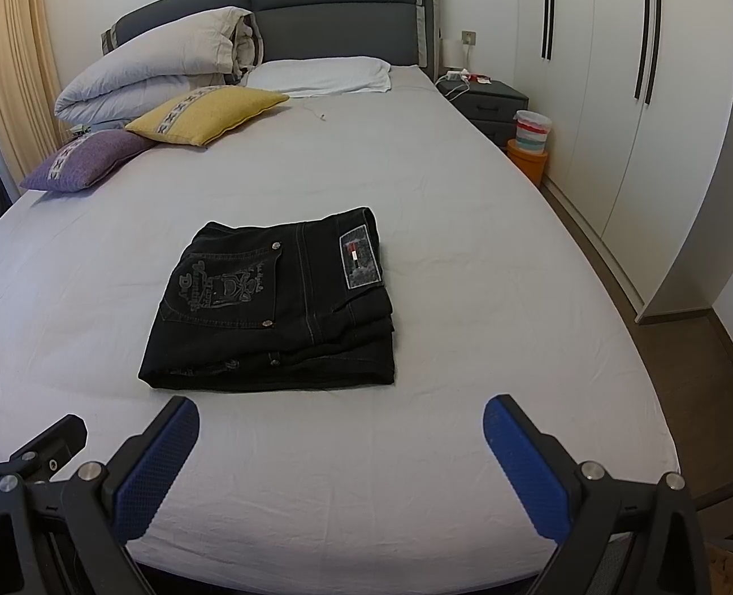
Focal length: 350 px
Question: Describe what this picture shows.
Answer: A folded black denim garment lies on a bed with a white sheet, with pillows and folded bedding near the headboard, white wardrobes to the right, and two blue-padded gripper fingers in the foreground.

Question: Which one is farther, camera-wise: pixel 201,130 or the nightstand @ 490,102? Tell me briefly.
Answer: The nightstand @ 490,102, by depth.

Question: which of pixel 271,486 and pixel 536,330 does the camera see from farther away
Tell me briefly.
Answer: I think pixel 536,330.

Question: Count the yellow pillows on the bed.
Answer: There is one yellow pillow on the bed.

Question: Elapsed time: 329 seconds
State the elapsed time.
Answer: The elapsed time is 329 seconds.

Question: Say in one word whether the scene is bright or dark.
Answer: Bright

Question: Pixel 223,121 is how far from the nightstand @ 490,102? [mm] Tell me briefly.
Answer: They're about 1467 millimetres apart.

Question: Tell me the distance from the viewpoint to pixel 223,121. [mm] Tell me briefly.
Answer: That's 882 millimetres.

